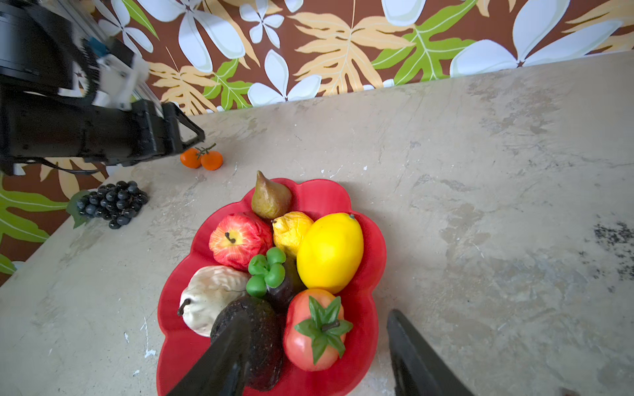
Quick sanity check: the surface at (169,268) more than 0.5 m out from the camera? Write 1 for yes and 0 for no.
0
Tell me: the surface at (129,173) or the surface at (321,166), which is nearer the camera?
the surface at (321,166)
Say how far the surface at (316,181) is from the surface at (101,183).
0.704 m
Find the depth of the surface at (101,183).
0.636 m
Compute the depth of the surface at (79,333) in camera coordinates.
0.323 m
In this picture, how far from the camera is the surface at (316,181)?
0.296 m
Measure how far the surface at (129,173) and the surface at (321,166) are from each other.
0.536 m
